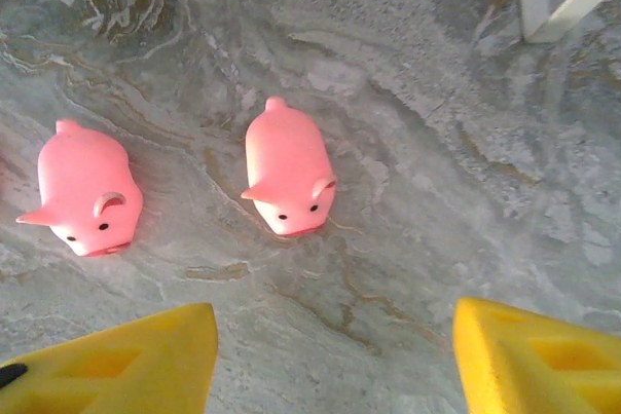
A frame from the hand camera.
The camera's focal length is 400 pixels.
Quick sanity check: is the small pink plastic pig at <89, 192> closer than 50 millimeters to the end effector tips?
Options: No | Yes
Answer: No
